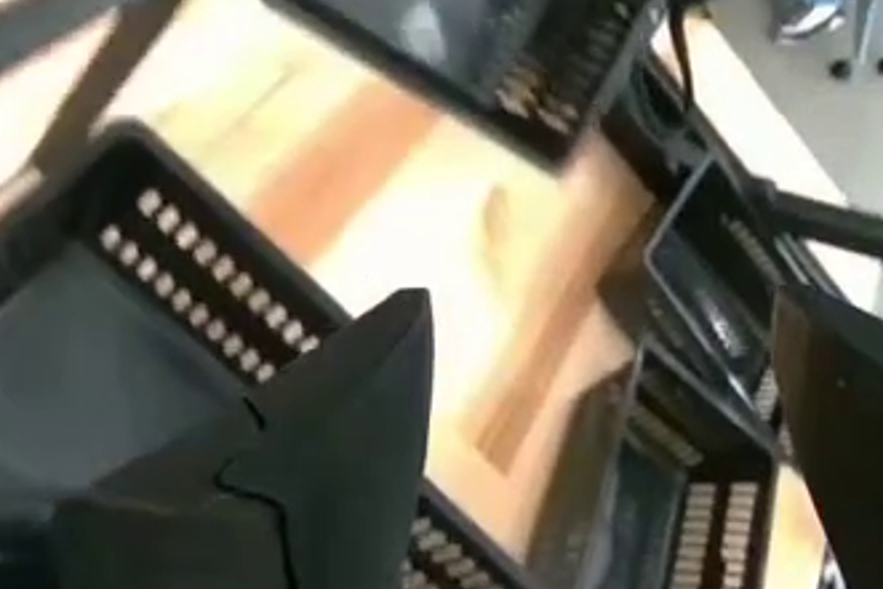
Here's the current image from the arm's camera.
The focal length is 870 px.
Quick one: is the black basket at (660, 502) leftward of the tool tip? Nope.
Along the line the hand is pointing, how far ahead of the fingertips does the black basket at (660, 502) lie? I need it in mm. 280 mm.
